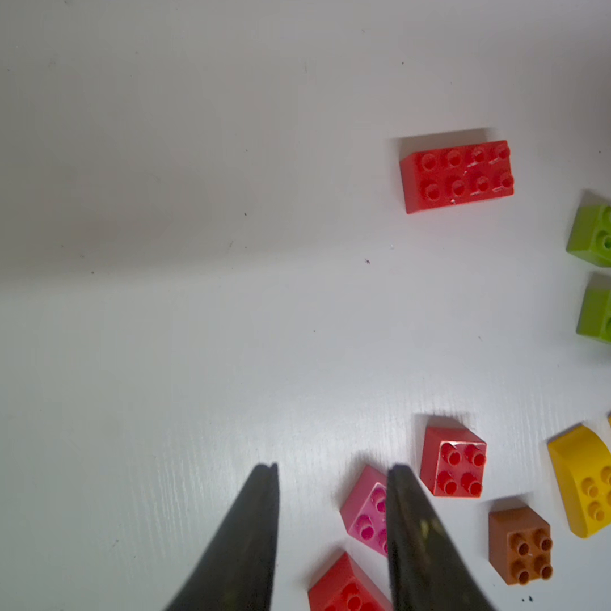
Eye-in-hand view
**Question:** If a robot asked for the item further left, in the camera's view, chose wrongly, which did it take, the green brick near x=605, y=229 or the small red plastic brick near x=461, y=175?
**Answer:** The green brick

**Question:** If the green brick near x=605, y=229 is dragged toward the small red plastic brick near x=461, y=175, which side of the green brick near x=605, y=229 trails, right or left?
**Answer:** Right

